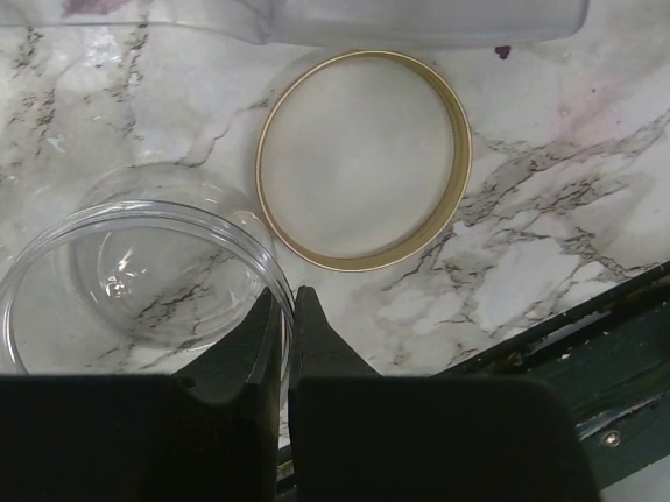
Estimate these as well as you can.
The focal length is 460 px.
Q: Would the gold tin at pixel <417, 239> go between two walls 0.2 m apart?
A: Yep.
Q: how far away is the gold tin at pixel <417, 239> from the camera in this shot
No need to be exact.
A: Approximately 20 cm.
